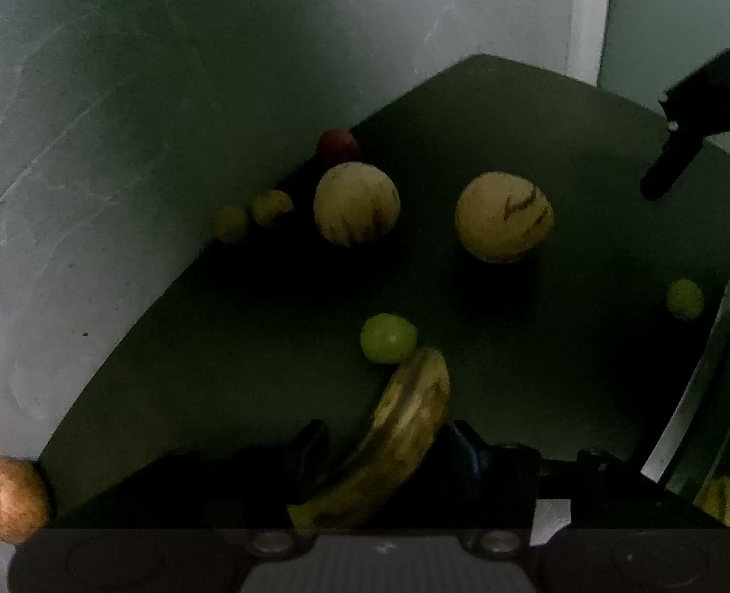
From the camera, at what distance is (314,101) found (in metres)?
0.28

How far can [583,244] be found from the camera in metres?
0.21

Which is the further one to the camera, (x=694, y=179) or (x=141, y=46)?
(x=694, y=179)

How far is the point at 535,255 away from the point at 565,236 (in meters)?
0.03

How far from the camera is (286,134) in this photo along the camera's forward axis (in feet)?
0.93

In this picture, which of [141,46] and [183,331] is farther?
[183,331]

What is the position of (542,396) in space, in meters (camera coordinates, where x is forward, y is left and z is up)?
(0.164, -0.083, -0.046)

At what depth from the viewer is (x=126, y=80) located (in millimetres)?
168

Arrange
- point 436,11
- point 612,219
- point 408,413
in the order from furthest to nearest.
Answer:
point 436,11 → point 612,219 → point 408,413

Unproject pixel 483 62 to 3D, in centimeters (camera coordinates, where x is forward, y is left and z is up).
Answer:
(37.1, -12.9, 27.2)

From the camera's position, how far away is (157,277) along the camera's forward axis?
25.1 centimetres

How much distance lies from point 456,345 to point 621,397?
8.9 centimetres

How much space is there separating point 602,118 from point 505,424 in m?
0.29

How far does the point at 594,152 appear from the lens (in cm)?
25.2

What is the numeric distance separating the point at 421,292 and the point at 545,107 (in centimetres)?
23.4

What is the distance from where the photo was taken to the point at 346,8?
251mm

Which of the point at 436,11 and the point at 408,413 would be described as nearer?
the point at 408,413

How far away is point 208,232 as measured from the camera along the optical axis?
0.885 feet

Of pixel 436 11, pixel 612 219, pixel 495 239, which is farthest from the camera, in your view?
pixel 436 11

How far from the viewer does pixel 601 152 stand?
25.1 centimetres

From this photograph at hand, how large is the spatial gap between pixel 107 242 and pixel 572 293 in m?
0.28

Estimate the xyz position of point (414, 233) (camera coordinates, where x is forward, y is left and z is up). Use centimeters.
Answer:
(23.5, -3.0, 3.9)

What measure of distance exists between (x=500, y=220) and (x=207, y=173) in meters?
0.20
